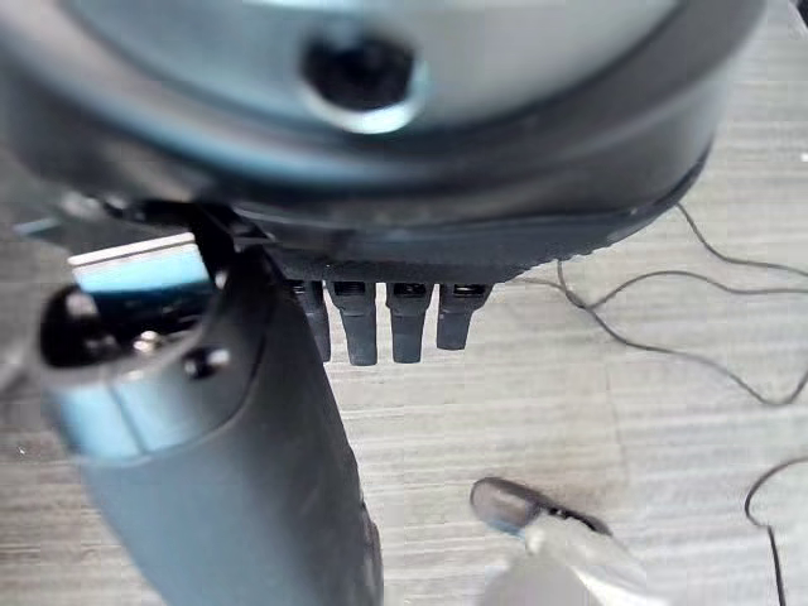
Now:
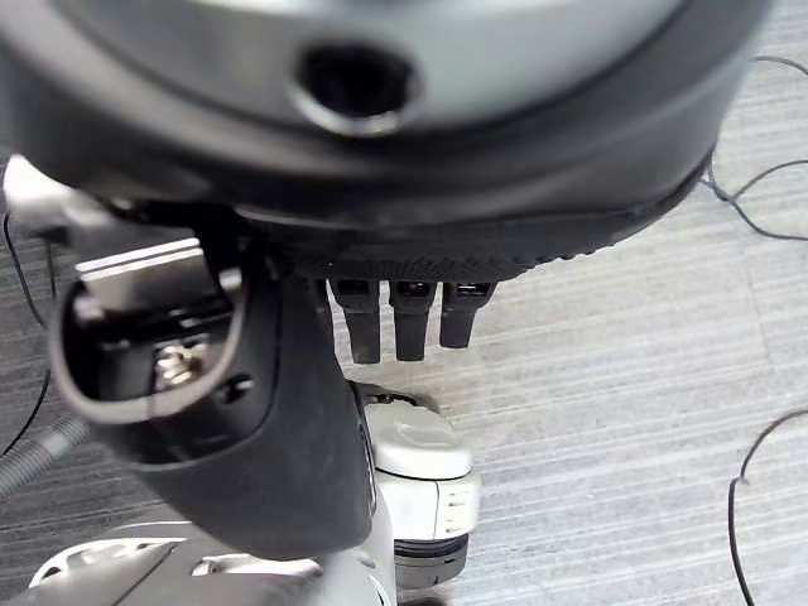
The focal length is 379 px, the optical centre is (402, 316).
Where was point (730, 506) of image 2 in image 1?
out of view
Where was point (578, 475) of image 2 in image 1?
[416, 572]
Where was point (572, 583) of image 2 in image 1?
out of view
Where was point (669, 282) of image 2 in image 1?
[527, 378]
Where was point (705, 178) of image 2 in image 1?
[569, 283]
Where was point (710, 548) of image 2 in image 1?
out of view
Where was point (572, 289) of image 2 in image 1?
[434, 374]
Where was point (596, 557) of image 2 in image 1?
out of view
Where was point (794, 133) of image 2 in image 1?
[662, 248]
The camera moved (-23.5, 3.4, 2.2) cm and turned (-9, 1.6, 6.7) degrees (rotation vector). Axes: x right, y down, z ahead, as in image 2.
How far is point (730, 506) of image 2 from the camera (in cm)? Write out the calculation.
Match in image 1: out of view, so can't triangulate
Estimated depth: about 58.5 cm
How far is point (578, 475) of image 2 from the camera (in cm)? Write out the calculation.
Match in image 1: (416, 572)
Lens distortion: small
With the camera's turn undone = (416, 572) rotated by (9, -1.6, -6.7) degrees = (429, 490)
Parallax in x = 429 - 578 = -149 px
Pixels from centre = 429 - 402 = 27 px
Depth = (focal length * move right - pixels from centre * move ahead) / parallax = (379 * (-23.5) - 27 * 2.2) / (-149) = (-8906.5 - 59.4) / (-149) = -8965.9 / (-149) = 60.2 cm
